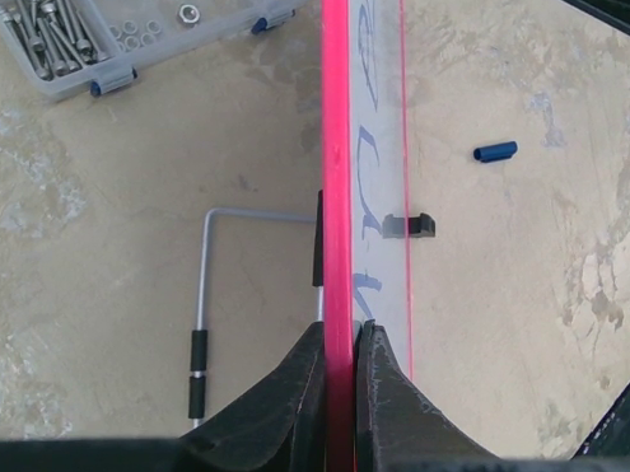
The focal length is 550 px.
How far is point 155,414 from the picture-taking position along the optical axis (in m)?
0.36

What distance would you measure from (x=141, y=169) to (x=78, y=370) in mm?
130

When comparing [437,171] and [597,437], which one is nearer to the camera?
[437,171]

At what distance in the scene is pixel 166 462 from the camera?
3.4cm

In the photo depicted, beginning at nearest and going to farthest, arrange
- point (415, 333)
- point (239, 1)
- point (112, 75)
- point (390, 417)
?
point (390, 417) < point (112, 75) < point (239, 1) < point (415, 333)

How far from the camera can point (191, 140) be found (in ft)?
1.24

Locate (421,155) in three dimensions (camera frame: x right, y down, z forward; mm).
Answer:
(89, -66, 443)

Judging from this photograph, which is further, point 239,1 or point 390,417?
point 239,1

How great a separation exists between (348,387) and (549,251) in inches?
16.84

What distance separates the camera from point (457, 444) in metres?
0.07

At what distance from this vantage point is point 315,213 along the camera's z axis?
15.95 inches

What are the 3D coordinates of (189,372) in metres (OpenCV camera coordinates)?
(-0.081, 0.089, 0.365)

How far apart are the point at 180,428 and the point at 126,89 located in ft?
0.72

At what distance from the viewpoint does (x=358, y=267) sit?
12.8 centimetres

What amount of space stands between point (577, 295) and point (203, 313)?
1.126 ft

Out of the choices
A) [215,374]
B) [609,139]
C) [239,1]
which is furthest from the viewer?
[609,139]

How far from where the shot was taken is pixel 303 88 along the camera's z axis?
0.41 metres

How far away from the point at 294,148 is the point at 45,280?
0.18 m

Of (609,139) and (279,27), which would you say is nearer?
(279,27)

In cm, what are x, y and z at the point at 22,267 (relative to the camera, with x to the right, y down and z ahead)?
(-17.0, 1.9, 33.9)

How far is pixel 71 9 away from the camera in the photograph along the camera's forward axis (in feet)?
1.16

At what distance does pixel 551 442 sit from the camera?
46.7cm

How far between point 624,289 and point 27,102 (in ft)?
1.73
